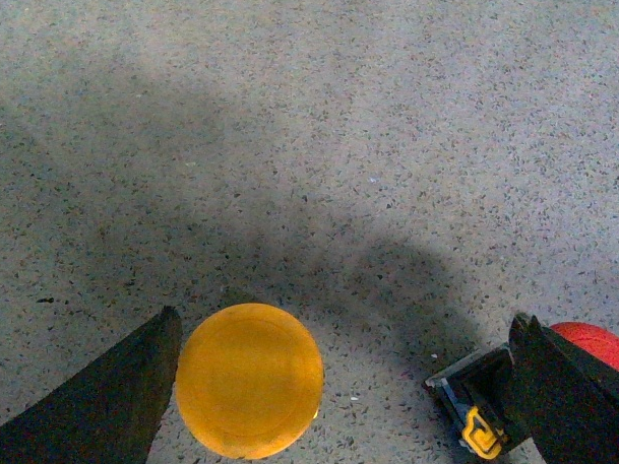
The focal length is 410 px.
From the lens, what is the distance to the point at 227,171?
223 mm

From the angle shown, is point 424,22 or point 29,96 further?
point 424,22

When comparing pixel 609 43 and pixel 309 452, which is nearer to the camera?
pixel 309 452

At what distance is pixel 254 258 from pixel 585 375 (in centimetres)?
14.8

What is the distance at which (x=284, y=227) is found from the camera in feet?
0.69

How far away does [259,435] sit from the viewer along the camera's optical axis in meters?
0.10

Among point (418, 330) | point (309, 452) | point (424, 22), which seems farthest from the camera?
point (424, 22)

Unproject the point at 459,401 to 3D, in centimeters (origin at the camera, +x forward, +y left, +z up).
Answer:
(15.3, -5.7, -6.5)

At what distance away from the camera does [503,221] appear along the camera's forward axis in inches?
8.78

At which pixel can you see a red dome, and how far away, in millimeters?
(597, 343), 117 millimeters

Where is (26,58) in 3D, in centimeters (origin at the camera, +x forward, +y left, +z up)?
(24.9, 17.5, 10.8)

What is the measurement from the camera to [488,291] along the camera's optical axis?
0.20 m

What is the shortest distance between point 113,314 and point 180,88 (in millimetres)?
141

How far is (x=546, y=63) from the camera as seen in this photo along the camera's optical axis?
0.29m

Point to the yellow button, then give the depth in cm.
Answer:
[250, 380], 10.1 cm

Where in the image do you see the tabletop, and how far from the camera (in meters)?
(315,119), 0.245 meters

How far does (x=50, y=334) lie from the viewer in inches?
6.92

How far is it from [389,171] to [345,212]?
39 mm

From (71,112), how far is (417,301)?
21.9cm

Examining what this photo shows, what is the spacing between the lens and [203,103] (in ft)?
0.80
